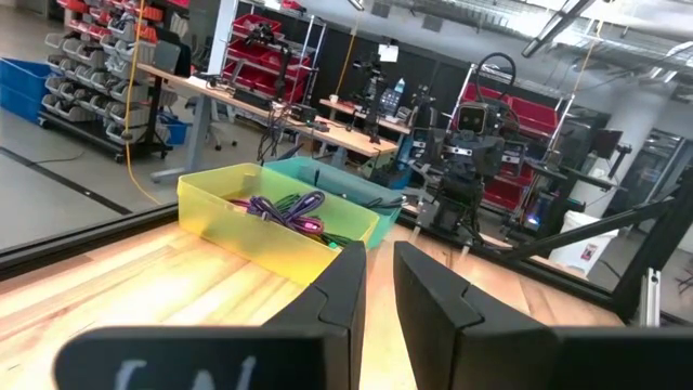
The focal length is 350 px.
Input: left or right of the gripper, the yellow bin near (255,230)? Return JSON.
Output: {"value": "left"}
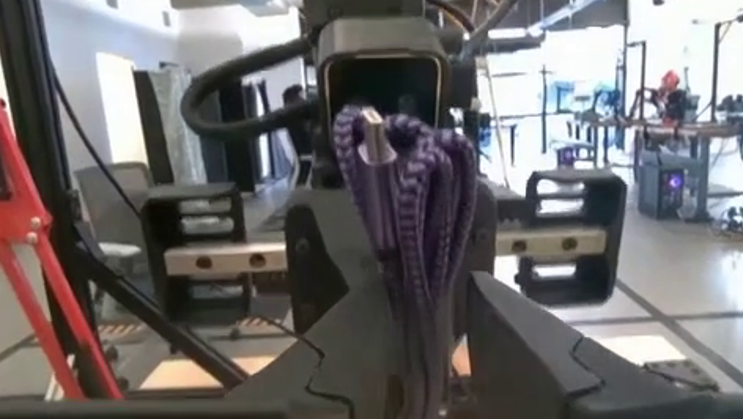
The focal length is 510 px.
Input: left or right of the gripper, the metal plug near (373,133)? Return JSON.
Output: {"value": "left"}
